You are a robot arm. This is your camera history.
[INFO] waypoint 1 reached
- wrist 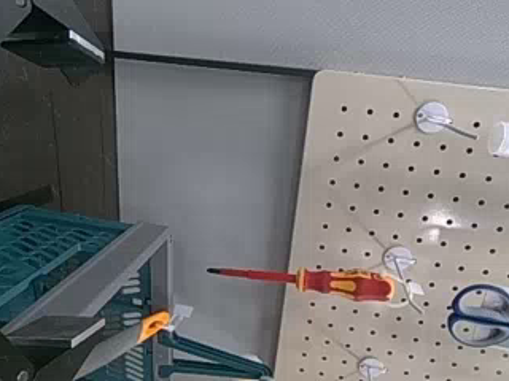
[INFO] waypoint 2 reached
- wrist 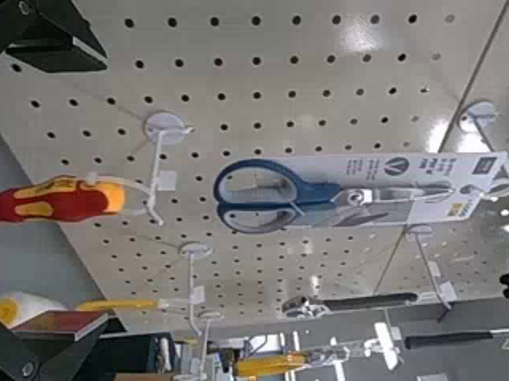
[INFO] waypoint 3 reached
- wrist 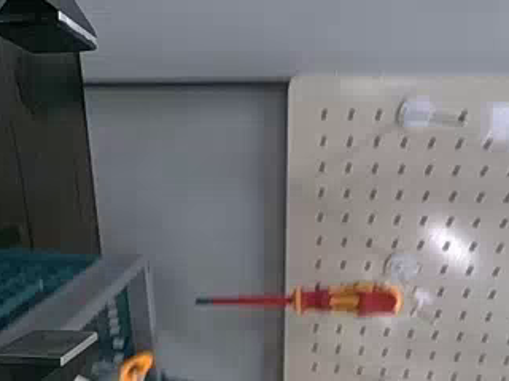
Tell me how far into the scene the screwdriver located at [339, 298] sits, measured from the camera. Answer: 327 millimeters
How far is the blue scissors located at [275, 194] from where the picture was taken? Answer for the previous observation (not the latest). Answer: 245 millimeters
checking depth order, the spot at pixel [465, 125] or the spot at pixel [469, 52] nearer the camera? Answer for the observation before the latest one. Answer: the spot at pixel [469, 52]
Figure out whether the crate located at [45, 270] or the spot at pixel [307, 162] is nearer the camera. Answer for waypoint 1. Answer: the crate located at [45, 270]
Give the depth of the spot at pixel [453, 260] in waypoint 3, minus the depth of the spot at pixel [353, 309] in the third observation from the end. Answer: -74 millimeters
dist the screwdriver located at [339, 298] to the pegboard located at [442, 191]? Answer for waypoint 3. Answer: 168 millimeters
